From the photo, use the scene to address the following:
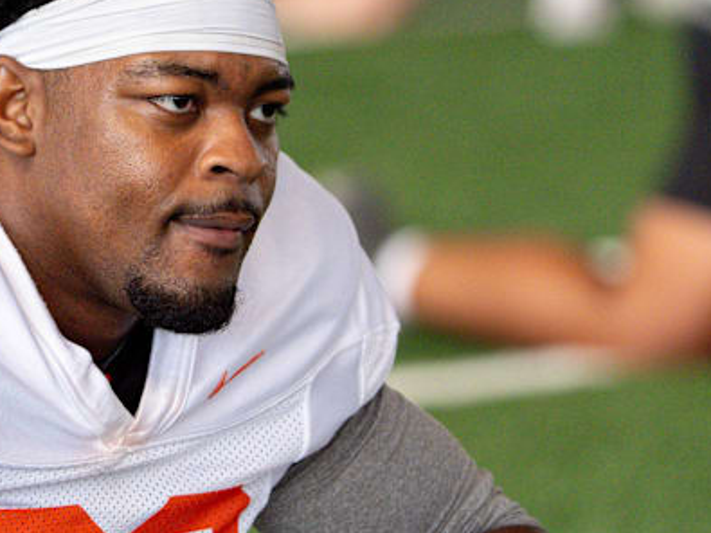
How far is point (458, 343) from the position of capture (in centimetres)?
702

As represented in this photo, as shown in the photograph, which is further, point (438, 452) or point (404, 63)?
point (404, 63)

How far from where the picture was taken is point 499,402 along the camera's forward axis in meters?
6.42

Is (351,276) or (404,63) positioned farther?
(404,63)

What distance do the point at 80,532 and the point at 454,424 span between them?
2930mm

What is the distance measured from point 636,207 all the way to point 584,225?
20 cm

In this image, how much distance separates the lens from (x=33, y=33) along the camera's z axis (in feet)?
10.7

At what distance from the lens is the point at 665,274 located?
6699 millimetres

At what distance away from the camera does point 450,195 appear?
8.48 meters

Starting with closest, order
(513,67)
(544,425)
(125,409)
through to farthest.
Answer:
(125,409)
(544,425)
(513,67)

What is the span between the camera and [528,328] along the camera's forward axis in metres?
6.91

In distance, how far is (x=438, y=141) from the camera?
9.21m

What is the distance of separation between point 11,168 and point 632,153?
18.8 ft

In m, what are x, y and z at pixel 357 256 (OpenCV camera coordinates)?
(0.00, -0.01, 3.69)

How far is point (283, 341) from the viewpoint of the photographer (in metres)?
3.53

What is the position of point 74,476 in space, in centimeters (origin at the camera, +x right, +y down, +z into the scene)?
(-23, 18, 325)

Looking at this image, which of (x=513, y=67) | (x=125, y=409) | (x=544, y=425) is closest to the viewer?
(x=125, y=409)

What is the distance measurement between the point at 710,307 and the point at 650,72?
11.7 ft

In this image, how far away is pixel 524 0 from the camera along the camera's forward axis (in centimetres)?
1169

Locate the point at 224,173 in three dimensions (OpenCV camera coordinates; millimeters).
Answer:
(-108, -77, 3209)

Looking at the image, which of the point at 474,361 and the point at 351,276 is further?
the point at 474,361

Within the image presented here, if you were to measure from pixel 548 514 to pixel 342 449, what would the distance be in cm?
197

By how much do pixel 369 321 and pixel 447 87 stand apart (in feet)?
21.1
